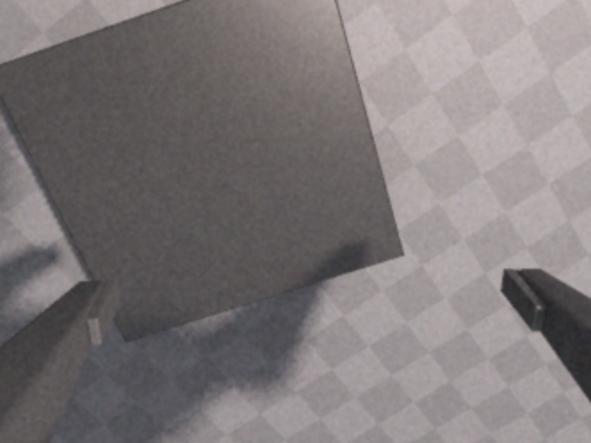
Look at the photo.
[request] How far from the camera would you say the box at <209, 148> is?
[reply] 199 millimeters
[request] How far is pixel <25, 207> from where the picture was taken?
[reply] 226 millimeters
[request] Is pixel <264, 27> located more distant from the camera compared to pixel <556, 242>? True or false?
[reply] false
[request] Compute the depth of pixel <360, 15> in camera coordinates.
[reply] 209 millimeters
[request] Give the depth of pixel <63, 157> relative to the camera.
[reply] 196 millimeters
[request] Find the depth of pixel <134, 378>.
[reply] 260 millimeters
